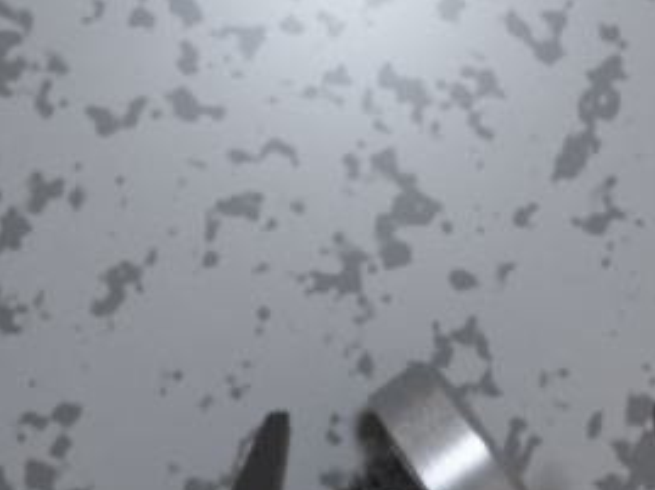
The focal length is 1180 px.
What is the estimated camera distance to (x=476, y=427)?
7.88 inches

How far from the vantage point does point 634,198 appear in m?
0.238

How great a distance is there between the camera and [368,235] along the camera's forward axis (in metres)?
0.236

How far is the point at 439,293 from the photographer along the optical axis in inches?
9.30

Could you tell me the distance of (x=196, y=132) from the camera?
0.768 feet

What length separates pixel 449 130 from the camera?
0.775 feet

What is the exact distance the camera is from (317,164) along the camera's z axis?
0.235 metres
